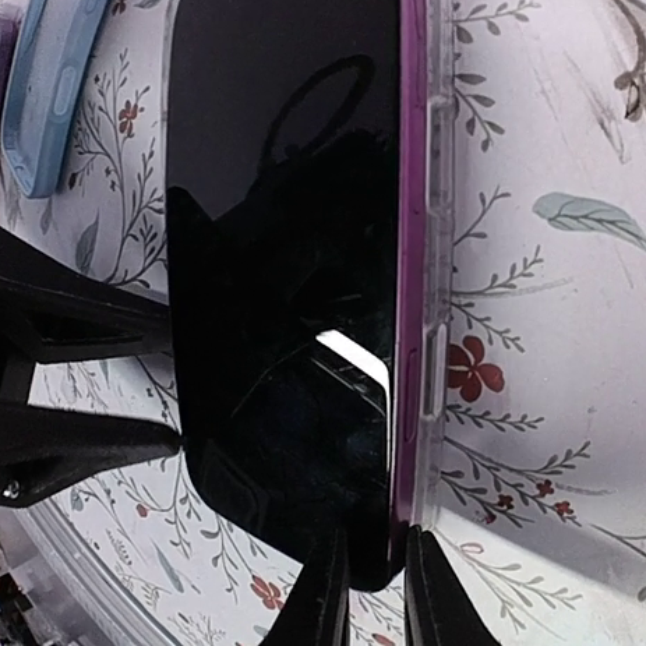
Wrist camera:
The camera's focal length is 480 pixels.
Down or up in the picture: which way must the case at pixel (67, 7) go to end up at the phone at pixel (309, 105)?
down
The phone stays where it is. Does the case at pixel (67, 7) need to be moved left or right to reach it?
right
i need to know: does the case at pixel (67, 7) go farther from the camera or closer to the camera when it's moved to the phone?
closer
